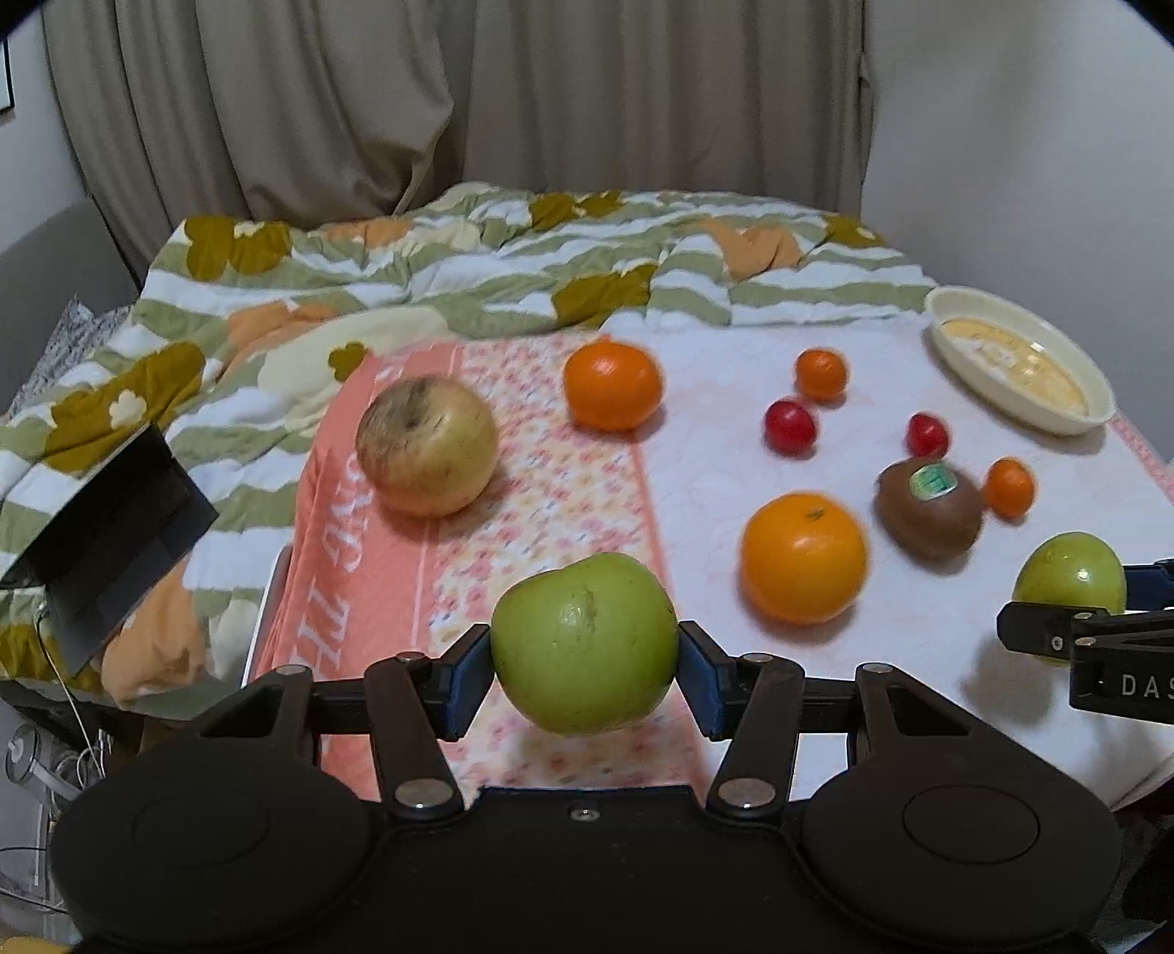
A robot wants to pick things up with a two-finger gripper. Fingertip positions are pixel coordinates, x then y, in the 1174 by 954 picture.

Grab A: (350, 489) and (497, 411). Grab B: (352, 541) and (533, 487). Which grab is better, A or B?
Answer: A

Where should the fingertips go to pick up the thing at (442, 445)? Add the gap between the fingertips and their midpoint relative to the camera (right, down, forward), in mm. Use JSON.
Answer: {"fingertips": [[347, 483], [514, 427]], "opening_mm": 90, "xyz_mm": [-79, -29, 267]}

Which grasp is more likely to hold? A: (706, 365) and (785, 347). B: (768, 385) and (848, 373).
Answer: B

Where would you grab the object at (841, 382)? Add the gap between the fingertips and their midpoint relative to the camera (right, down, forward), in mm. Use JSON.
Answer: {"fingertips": [[784, 360], [850, 417]], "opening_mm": 68, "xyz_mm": [151, -83, 336]}

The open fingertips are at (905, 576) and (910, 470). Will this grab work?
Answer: Yes

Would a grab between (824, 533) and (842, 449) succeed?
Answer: No

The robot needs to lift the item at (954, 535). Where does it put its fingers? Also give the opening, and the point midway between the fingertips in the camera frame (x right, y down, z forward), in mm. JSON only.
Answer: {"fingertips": [[861, 494], [980, 551]], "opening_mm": 76, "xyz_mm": [177, 5, 251]}

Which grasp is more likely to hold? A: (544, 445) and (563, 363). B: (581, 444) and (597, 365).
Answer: B

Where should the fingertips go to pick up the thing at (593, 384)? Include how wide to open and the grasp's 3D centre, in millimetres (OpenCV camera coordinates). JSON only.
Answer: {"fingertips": [[539, 402], [688, 399]], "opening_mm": 88, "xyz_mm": [16, -66, 320]}

